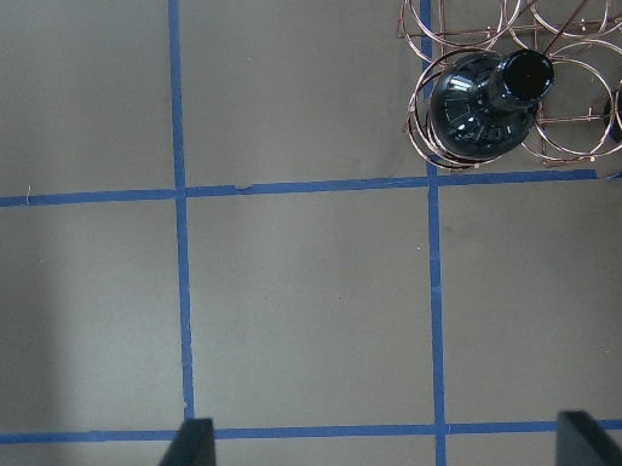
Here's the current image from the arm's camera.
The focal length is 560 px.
distance camera the surface at 580,430
Roughly is fine. Approx. 131 millimetres.
Does the surface at 419,127 lie farther from the camera than the surface at 242,101? (Y/N) N.
If I'm looking through this camera, how far away is the surface at 378,400? Roughly is fine. Approx. 544 millimetres.
Depth estimate for the surface at 174,217, please. Roughly is fine. Approx. 555 millimetres.
Estimate depth: the surface at 126,151. Roughly is fine. Approx. 556 millimetres.
Camera-to-surface at 528,147 range? Roughly is fine. Approx. 513 millimetres.
How far apart, point to point, are the surface at 580,430 and the surface at 378,400? Roughly is fine. Approx. 429 millimetres.
